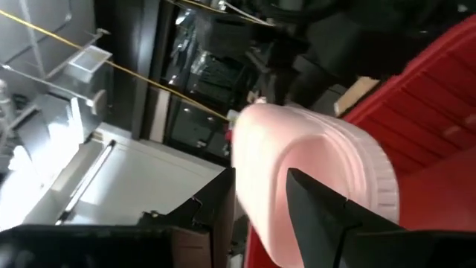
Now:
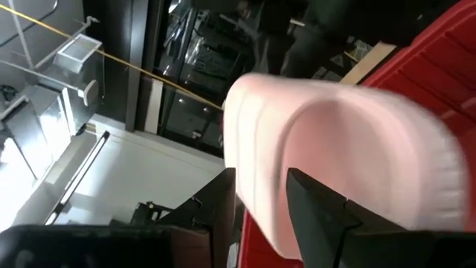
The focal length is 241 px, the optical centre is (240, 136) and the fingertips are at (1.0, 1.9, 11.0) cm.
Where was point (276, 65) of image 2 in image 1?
[281, 95]
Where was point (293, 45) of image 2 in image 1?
[297, 77]
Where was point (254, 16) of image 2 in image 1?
[263, 52]
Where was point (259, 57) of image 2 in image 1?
[266, 85]
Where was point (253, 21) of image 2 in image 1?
[262, 57]
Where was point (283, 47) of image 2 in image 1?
[288, 81]
